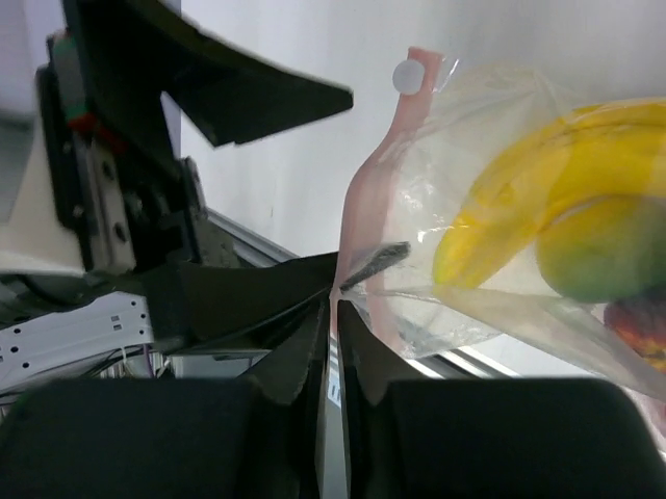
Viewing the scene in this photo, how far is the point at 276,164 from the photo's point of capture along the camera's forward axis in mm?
547

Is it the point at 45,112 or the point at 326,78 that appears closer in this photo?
the point at 45,112

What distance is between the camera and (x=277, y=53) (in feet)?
1.664

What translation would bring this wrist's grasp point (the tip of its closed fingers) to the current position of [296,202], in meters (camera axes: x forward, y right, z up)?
(0.380, -0.052, 0.087)

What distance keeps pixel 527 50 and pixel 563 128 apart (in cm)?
6.9

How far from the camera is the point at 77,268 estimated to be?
0.119 meters

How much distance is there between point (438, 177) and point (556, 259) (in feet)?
0.357

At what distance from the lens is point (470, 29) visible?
13.12 inches

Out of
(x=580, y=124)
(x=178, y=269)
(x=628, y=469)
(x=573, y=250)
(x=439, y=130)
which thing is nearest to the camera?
(x=628, y=469)

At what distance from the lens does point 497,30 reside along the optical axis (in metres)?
0.318

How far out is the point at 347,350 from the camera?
95 millimetres

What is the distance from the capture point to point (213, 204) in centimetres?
68.6

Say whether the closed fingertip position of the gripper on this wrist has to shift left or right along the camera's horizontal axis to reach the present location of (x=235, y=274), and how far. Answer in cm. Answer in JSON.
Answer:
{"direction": "left", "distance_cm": 2.8}

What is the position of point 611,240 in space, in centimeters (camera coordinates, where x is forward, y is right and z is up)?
(24.7, 16.8, 0.8)

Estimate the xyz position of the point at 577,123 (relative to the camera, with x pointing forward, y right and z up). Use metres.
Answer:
(0.284, 0.169, 0.092)

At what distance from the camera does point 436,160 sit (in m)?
0.327

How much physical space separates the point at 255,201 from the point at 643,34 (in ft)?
1.533

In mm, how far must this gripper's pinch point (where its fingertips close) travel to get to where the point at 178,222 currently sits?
67

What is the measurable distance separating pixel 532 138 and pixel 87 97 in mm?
291

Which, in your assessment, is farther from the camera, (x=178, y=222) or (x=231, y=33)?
(x=231, y=33)

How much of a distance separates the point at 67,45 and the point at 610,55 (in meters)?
0.312

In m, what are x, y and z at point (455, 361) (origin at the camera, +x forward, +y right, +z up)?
(0.399, 0.116, -0.105)

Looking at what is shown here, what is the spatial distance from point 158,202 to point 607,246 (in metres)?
0.252

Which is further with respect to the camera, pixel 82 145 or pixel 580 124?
pixel 580 124

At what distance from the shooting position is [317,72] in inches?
18.20

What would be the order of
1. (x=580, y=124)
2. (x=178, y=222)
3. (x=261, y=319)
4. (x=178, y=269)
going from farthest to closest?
(x=580, y=124), (x=178, y=222), (x=261, y=319), (x=178, y=269)

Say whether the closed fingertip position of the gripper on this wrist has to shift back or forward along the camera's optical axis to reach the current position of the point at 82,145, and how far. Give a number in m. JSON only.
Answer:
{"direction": "back", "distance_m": 0.034}
